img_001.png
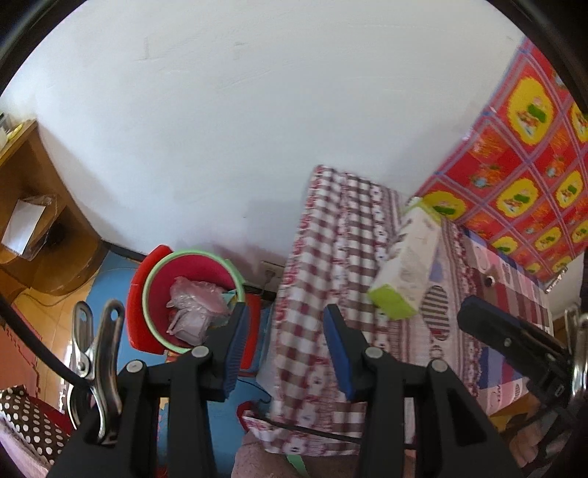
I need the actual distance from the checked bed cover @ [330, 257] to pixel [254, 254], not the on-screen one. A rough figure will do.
42 centimeters

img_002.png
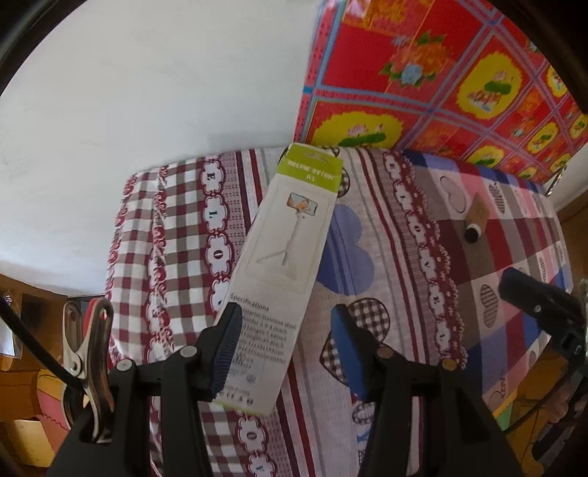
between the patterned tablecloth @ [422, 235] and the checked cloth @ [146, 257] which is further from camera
The patterned tablecloth

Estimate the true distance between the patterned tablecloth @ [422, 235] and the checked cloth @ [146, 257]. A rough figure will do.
27 centimeters

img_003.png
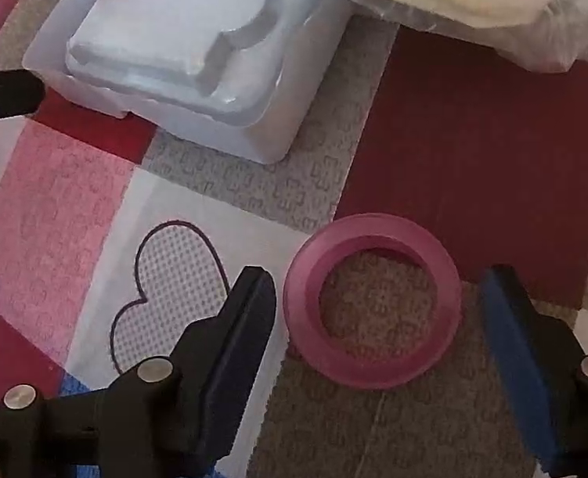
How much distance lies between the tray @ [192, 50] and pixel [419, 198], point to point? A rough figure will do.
8 centimeters

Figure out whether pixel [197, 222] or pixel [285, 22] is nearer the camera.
Pixel [285, 22]

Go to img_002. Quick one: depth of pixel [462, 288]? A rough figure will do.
19 centimeters

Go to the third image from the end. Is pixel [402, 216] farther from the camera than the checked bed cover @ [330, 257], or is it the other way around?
Pixel [402, 216]

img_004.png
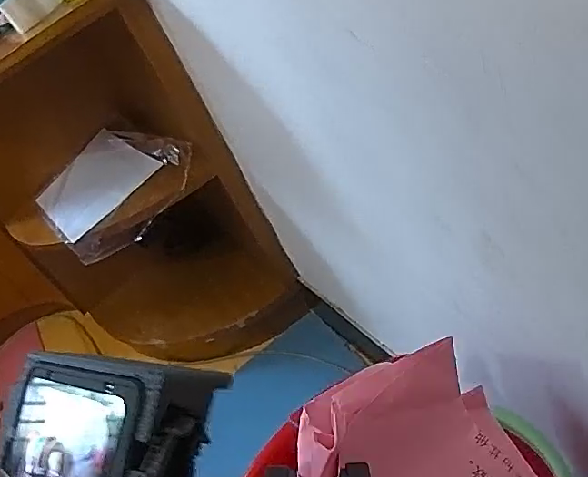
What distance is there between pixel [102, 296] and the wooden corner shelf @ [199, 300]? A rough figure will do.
31 centimeters

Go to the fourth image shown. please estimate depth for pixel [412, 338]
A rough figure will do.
78 centimeters

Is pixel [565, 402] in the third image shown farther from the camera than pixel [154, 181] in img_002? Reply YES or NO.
NO

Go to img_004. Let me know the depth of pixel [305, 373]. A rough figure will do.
111 centimeters

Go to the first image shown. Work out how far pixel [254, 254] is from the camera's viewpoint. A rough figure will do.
66 centimeters

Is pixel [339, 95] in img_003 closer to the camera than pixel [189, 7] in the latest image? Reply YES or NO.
YES

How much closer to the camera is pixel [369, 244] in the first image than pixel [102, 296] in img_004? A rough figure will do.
107 centimeters

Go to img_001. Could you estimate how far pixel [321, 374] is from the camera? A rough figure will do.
20 centimeters

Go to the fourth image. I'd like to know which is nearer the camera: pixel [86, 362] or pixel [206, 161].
Pixel [86, 362]

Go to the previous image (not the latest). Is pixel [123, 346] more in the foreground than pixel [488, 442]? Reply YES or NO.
NO

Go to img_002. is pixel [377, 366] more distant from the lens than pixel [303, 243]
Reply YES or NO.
NO

